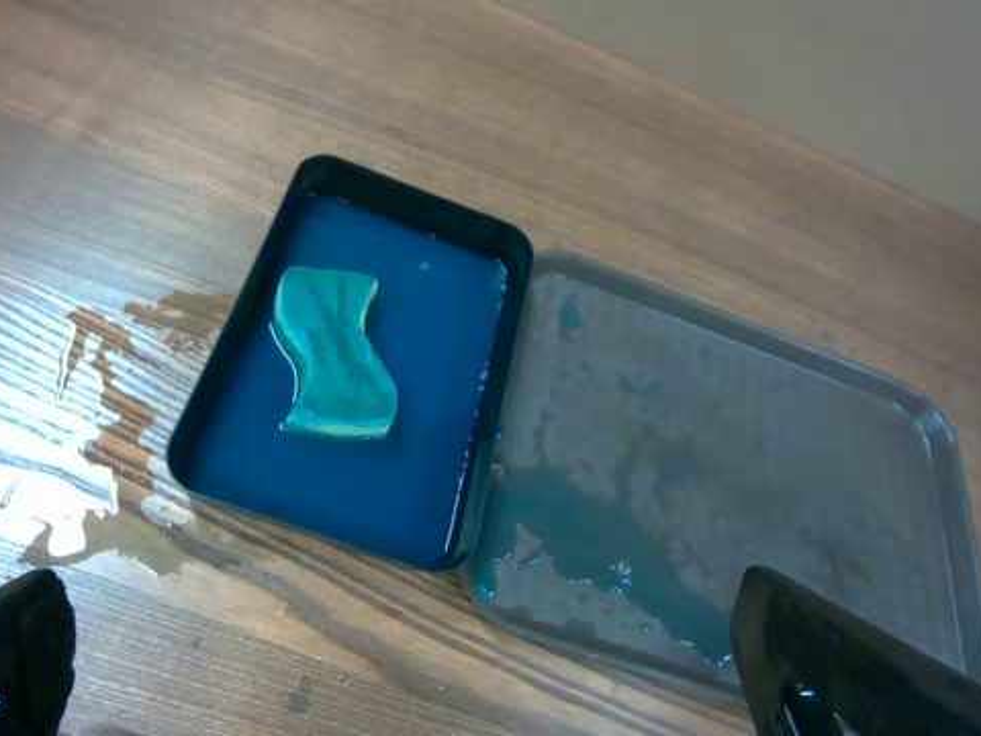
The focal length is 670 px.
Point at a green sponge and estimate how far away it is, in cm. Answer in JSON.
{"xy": [346, 391], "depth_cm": 42.1}
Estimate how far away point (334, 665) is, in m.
0.382
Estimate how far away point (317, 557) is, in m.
0.405
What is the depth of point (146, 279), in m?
0.457
